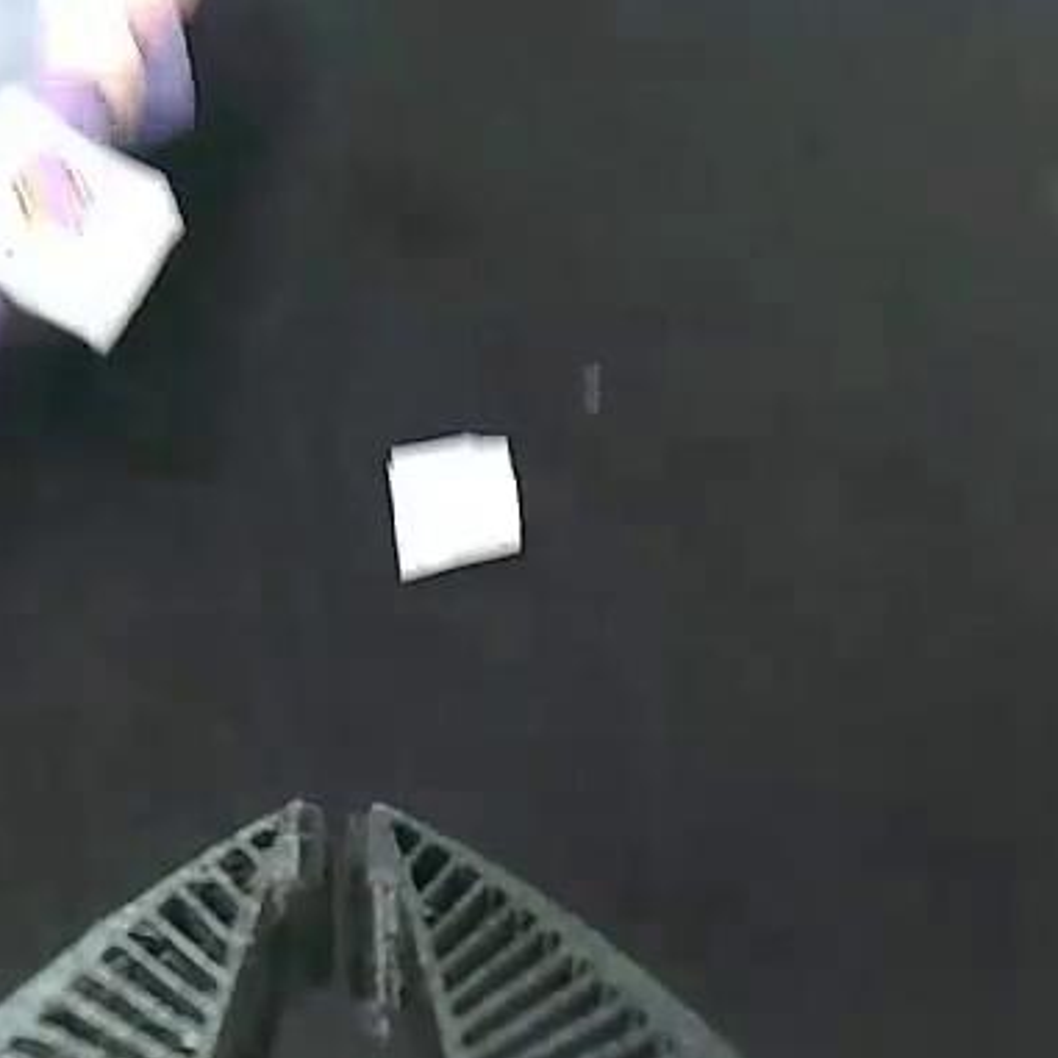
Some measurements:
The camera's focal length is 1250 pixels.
1. How wide is the white scrap, for grasping purposes? In inches, please.
About 0.9 inches across.
